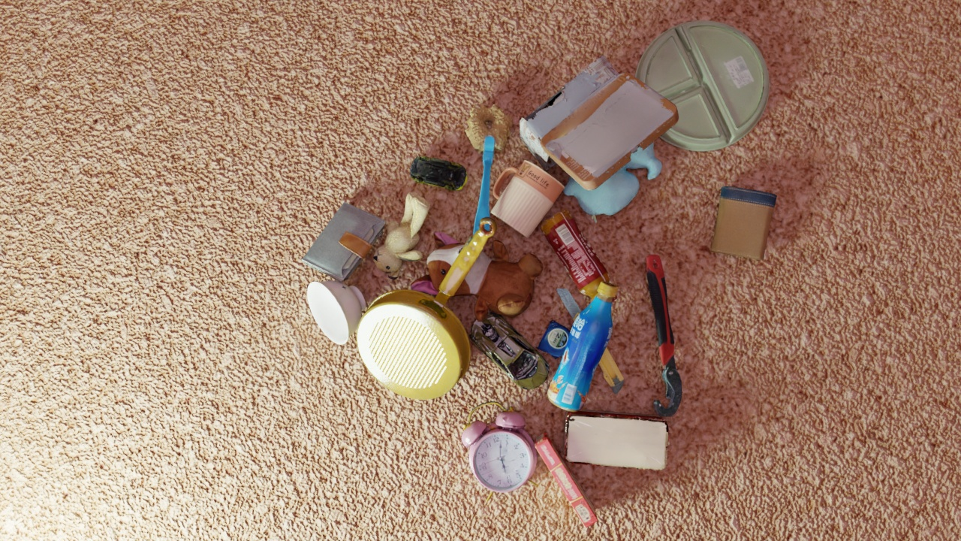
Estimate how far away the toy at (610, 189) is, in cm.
117.3
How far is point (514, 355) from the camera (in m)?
1.158
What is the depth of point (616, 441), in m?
1.100
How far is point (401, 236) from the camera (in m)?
1.146
